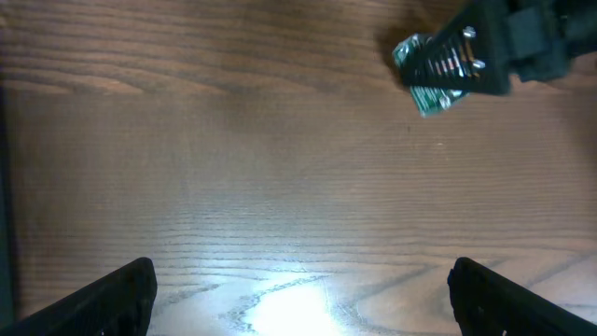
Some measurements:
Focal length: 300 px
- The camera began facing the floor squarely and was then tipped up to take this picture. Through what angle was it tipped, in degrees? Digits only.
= 7
